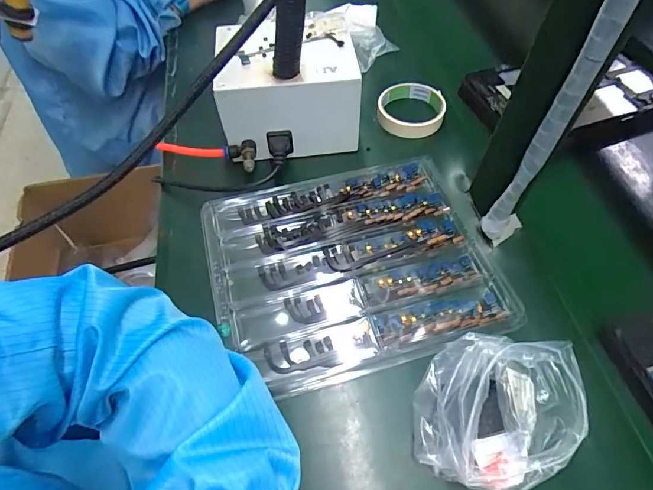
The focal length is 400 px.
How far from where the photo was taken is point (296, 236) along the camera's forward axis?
42.5 centimetres

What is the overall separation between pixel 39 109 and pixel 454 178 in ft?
2.48

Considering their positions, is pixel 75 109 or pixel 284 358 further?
pixel 75 109

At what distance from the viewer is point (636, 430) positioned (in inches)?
12.53

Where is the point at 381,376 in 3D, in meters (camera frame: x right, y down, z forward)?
(0.048, 0.116, 0.353)

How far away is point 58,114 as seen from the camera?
752 millimetres

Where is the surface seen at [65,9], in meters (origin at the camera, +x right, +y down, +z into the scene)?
(-0.379, -0.342, 0.585)

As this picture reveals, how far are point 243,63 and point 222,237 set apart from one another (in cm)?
19.4

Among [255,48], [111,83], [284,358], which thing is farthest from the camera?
[111,83]

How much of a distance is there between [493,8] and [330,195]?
807 millimetres

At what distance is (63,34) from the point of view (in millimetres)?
614

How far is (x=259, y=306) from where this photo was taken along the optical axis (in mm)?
390

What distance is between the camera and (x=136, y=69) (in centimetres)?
68.0

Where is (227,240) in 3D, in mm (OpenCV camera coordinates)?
(-105, -4, 428)

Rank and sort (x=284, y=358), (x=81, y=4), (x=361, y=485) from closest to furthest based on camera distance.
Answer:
(x=361, y=485) → (x=284, y=358) → (x=81, y=4)

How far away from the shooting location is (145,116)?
2.490 feet

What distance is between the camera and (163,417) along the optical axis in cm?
27.9

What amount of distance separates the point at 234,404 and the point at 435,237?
0.26 meters

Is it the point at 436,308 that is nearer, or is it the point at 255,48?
the point at 436,308

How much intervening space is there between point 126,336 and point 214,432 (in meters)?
0.10

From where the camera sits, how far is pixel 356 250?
41.9cm

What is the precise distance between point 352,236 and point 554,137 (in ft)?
0.66

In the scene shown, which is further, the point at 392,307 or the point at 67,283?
the point at 392,307
